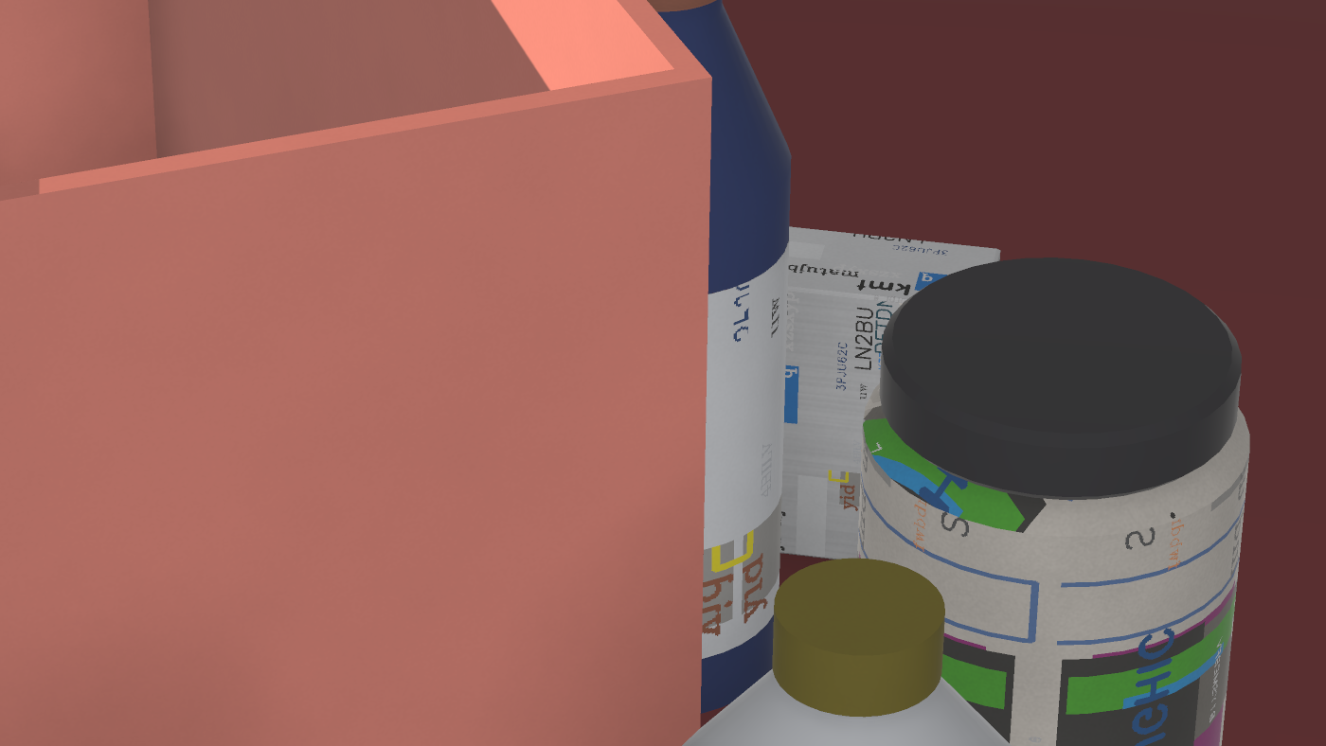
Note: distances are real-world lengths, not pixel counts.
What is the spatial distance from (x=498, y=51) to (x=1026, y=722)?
0.17 metres

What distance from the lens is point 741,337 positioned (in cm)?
92.4

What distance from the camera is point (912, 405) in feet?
2.75

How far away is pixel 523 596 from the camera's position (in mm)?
799

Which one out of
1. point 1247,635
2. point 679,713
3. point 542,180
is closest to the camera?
point 542,180

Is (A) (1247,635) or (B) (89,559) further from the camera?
(A) (1247,635)

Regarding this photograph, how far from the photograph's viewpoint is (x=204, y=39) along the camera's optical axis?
3.564 ft

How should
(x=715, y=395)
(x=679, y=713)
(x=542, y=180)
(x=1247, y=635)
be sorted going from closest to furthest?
(x=542, y=180)
(x=679, y=713)
(x=715, y=395)
(x=1247, y=635)

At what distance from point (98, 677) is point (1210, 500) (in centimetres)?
21.8

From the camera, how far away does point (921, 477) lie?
33.12 inches

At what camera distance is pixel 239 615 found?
2.551ft

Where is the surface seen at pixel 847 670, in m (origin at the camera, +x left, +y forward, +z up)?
(-0.032, 0.753, -0.051)

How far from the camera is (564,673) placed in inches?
31.95

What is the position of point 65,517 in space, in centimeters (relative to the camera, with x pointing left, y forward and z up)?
(10.3, 75.3, -2.5)

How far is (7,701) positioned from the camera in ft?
2.52

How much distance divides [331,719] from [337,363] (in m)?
0.08

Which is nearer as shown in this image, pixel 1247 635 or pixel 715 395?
pixel 715 395

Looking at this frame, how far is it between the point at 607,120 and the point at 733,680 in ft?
0.81

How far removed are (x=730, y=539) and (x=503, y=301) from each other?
0.20 meters

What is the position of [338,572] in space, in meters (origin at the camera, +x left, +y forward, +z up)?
(0.058, 0.781, -0.036)

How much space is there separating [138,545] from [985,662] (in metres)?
0.18

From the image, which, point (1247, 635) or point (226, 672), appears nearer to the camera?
point (226, 672)

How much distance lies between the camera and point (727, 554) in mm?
951
